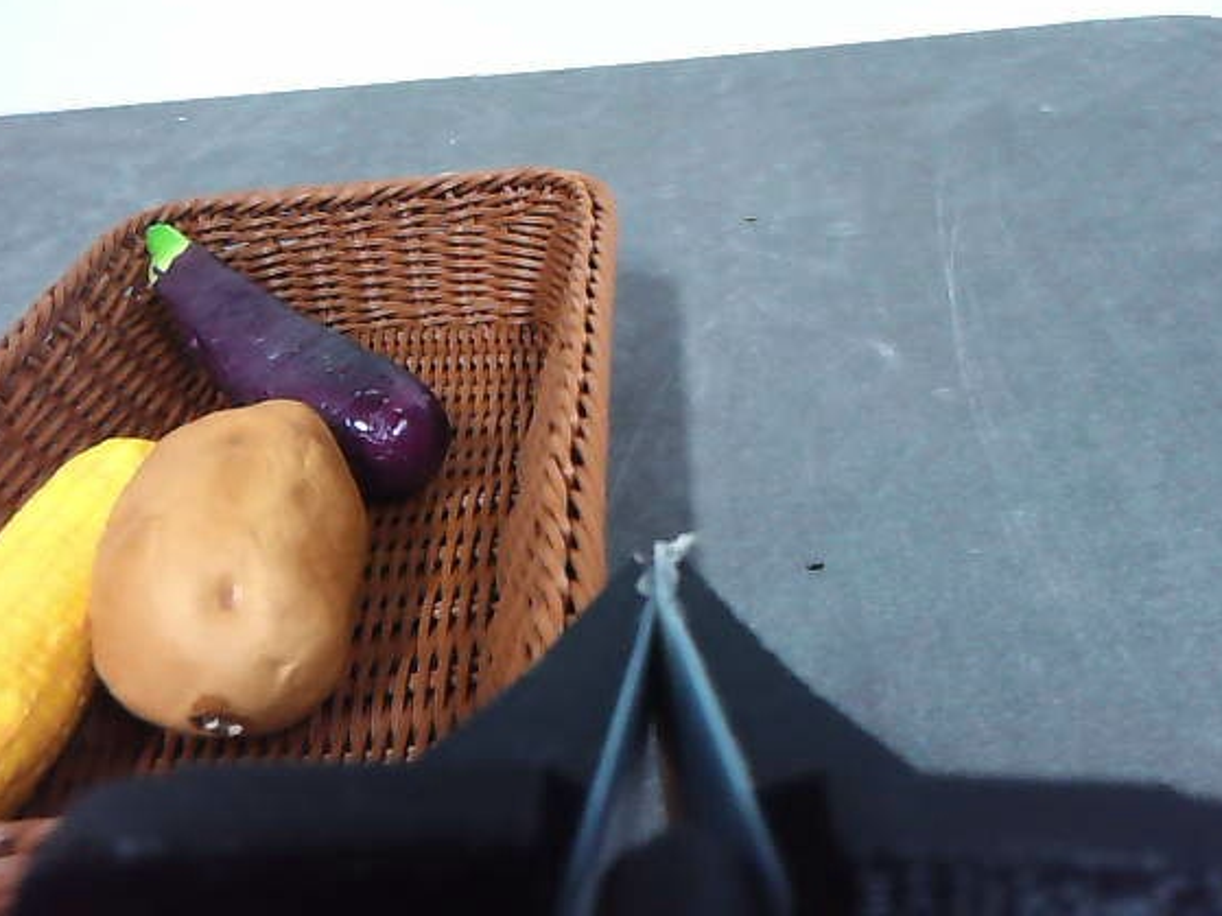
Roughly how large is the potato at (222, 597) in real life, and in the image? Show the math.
Actual size ≈ 8.2 cm
Edges: (198, 734), (258, 405)
Apparent size = √((258 - 198)² + (734 - 405)²) = 334 px
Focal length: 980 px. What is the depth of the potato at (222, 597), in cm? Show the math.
Distance = focal length × actual size / apparent size = 980 × 8.2 / 334 = 24.1 cm
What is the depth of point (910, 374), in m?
0.369
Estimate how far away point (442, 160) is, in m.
0.587
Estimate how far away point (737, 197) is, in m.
0.510
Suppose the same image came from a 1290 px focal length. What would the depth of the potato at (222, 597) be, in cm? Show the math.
Distance = focal length × actual size / apparent size = 1290 × 8.2 / 334 = 31.7 cm
